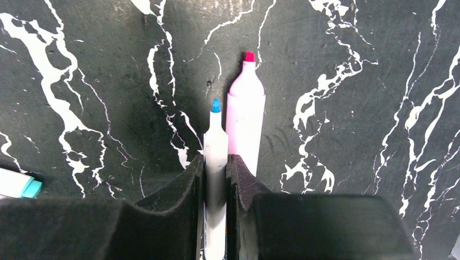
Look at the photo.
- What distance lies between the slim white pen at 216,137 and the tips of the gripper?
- 0.028 m
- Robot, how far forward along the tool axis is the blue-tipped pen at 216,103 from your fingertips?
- 0.011 m
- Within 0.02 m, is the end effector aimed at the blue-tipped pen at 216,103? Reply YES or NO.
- NO
